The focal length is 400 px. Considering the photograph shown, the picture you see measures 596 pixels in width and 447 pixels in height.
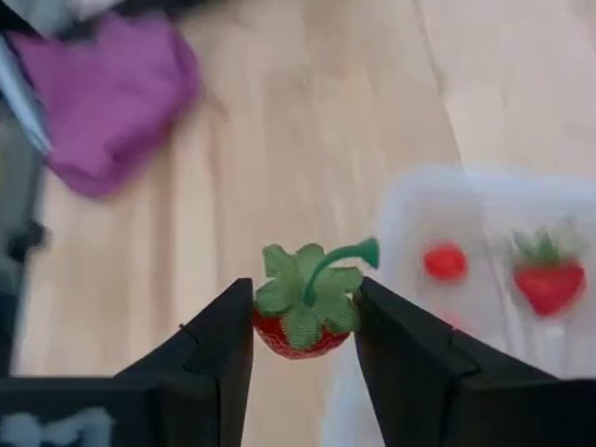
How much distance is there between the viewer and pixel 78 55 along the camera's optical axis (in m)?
0.435

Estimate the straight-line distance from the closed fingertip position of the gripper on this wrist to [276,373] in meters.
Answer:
0.187

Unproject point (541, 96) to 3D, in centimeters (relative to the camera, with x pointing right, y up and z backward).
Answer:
(16.2, 8.5, -28.1)

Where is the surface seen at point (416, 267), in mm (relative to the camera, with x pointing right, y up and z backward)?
(76, -28, -265)

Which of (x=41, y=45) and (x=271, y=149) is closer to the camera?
(x=271, y=149)

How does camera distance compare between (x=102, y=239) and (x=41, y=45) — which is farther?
(x=41, y=45)

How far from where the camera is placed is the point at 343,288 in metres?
0.098

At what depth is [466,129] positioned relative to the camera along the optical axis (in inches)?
11.45

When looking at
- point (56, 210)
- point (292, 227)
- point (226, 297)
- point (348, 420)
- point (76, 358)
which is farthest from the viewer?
point (56, 210)

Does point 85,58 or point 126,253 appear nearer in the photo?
point 126,253

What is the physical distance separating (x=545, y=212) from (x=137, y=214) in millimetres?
326

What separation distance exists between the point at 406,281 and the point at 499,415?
0.720 feet

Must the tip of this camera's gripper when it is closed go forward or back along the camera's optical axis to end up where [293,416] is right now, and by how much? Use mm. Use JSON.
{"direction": "forward", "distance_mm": 153}

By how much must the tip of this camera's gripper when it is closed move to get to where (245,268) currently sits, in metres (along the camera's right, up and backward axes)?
(-0.043, -0.016, -0.203)

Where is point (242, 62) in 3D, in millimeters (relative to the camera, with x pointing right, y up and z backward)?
(-56, 160, -395)

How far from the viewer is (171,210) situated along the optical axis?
360 mm

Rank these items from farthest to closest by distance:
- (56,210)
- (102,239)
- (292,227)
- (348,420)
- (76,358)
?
(56,210) > (102,239) > (76,358) > (292,227) > (348,420)

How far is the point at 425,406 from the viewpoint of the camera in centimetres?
6.8

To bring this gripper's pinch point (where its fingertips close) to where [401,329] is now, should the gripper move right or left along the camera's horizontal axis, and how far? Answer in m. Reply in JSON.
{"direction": "right", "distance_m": 0.018}

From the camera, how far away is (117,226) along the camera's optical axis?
0.377 metres

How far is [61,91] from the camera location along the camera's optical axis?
421 millimetres

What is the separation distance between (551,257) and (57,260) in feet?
1.364

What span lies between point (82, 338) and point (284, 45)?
33.0cm

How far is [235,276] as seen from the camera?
1.028 feet

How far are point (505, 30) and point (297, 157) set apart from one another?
0.178 metres

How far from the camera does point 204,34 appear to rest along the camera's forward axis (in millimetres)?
433

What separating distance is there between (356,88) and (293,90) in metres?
0.058
